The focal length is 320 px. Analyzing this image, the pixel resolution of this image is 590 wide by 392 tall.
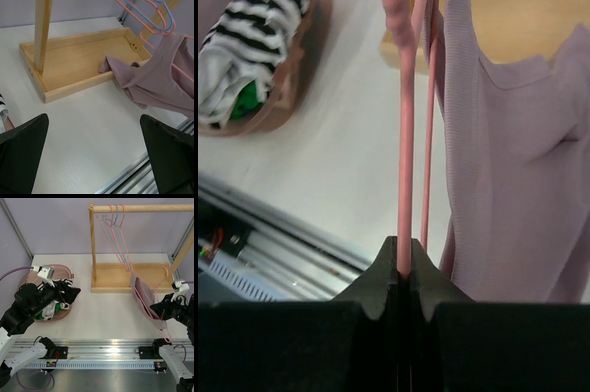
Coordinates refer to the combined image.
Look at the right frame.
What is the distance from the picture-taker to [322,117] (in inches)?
24.21

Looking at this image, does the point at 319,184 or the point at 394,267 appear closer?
the point at 394,267

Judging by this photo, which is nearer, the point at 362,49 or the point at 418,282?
the point at 418,282

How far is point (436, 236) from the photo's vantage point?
48.1cm

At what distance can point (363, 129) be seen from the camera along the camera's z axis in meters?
0.575

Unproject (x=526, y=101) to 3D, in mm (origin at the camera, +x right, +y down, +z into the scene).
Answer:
(169, -121, 400)

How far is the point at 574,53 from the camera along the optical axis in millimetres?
422

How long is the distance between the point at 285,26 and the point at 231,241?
392mm

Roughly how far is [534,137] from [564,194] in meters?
0.079

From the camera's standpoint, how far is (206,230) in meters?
0.615

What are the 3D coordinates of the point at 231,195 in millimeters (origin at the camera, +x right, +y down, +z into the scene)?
(-324, -1, 652)

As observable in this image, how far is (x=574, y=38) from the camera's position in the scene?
0.436 meters

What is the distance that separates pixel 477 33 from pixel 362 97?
0.228 meters

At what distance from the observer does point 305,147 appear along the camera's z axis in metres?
0.612

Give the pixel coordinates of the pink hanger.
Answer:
(405, 147)

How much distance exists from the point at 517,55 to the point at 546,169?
8.77 inches

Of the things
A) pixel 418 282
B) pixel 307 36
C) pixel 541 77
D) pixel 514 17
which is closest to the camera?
pixel 418 282

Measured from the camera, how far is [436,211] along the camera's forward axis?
0.490 meters
